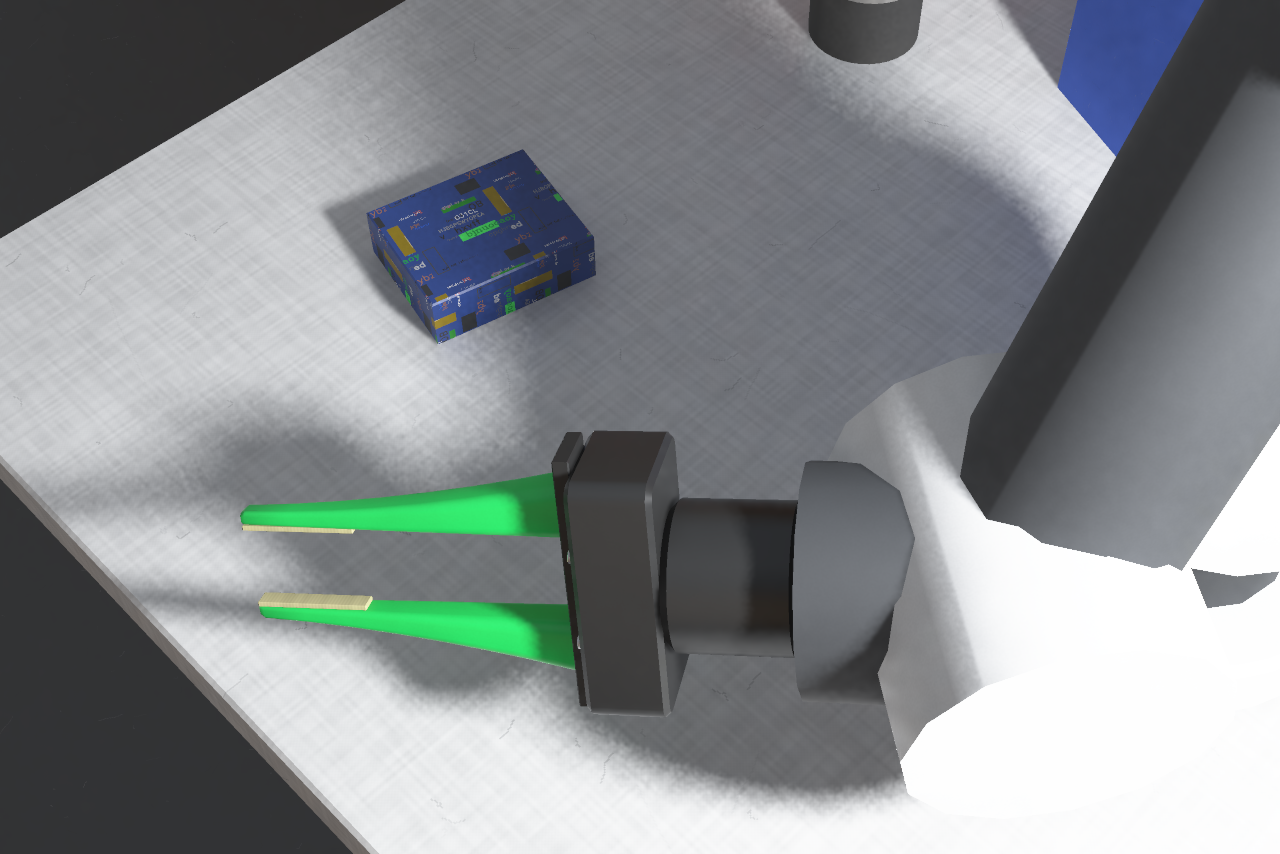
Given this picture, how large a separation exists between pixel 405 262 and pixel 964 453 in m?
0.341

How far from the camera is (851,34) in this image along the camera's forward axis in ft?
2.972

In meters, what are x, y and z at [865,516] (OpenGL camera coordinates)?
(0.072, -0.028, -0.546)

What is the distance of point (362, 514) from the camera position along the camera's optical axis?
1.964 feet

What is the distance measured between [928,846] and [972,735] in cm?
13.9

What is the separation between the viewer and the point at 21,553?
162.1cm

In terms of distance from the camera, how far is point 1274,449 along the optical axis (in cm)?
55.4

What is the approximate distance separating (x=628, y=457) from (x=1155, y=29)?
1.285 feet

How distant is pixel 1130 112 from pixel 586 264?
28.1 centimetres

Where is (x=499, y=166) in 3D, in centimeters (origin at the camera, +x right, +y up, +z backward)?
(-6.8, 12.7, -83.5)

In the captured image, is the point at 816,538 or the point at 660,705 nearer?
the point at 816,538

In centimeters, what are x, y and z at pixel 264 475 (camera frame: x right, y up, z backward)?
(-16.5, -2.1, -75.6)

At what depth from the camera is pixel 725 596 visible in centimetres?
56.1

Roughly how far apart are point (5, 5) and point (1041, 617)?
1.948 m

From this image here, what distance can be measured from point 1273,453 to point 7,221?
5.353ft

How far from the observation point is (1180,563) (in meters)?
0.528

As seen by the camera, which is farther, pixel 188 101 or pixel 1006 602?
pixel 188 101

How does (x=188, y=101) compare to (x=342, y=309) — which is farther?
(x=188, y=101)

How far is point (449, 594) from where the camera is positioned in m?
0.716

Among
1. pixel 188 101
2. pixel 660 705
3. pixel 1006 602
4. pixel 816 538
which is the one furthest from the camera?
pixel 188 101

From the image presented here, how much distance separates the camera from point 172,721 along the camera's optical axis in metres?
1.509

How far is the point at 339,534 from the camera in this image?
73.6 centimetres

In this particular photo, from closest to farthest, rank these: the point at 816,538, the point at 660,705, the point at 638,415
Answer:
the point at 816,538
the point at 660,705
the point at 638,415
